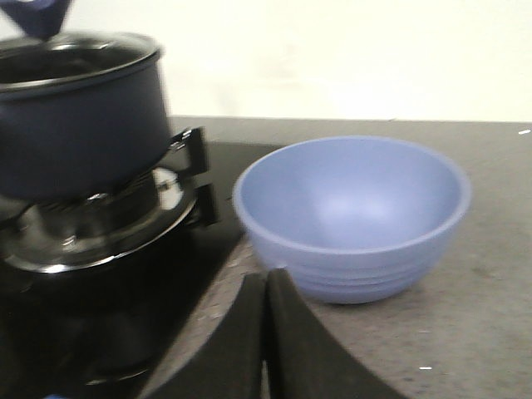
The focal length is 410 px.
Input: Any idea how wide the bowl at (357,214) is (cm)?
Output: 12.4
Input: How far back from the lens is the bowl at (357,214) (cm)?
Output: 33.0
